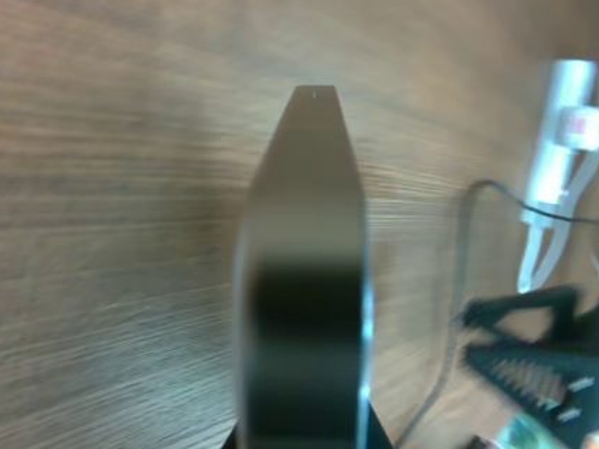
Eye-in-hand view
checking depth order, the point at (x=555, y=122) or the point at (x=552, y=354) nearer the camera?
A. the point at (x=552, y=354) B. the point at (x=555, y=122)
A
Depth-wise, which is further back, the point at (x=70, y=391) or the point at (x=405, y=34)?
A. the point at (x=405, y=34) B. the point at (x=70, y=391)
A
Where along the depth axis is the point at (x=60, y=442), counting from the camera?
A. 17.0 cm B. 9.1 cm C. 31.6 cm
A
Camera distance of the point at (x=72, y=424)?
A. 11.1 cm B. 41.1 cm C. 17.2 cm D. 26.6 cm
C
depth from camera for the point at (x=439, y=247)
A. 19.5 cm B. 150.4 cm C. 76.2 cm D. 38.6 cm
D
